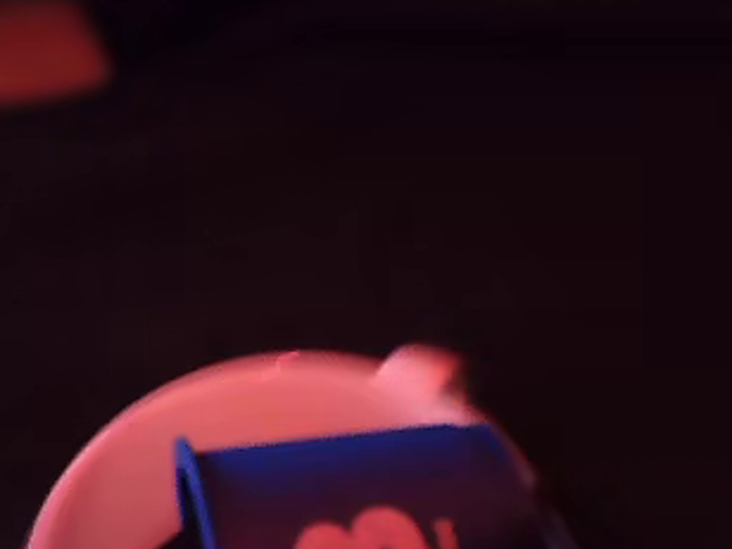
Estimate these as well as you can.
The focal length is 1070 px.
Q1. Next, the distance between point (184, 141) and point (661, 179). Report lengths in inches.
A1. ~6.6 inches.

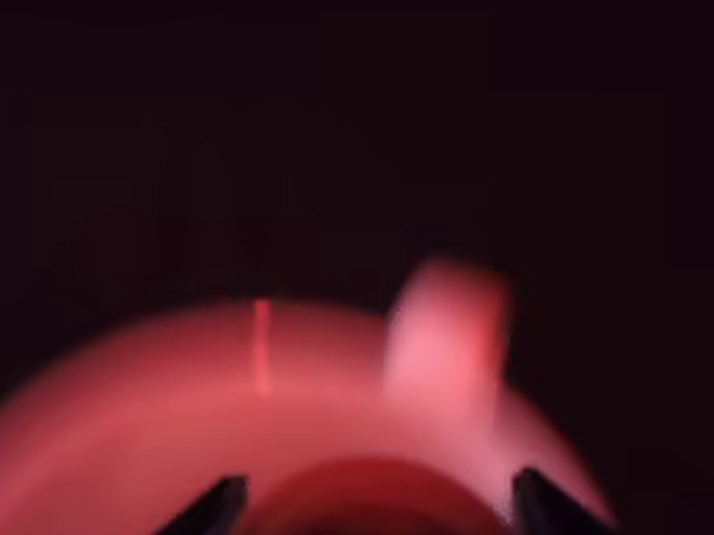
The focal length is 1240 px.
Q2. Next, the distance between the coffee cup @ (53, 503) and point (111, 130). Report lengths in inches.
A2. ~5.6 inches.

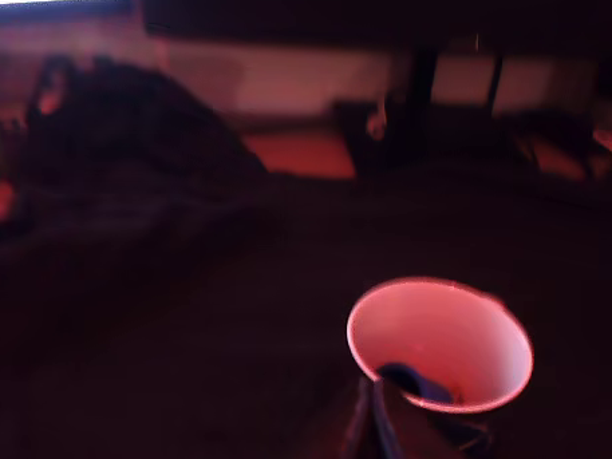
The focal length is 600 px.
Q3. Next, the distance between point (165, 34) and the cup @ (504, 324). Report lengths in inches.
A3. ~15.5 inches.

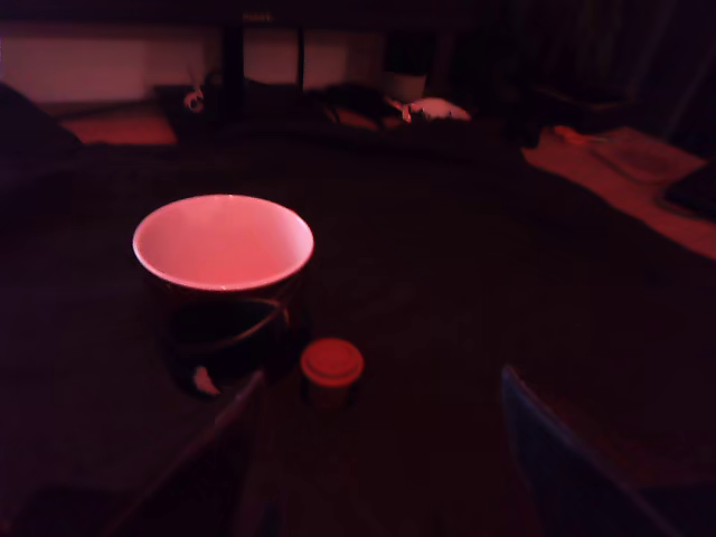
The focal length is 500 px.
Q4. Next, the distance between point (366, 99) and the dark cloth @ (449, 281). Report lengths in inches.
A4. ~16.0 inches.

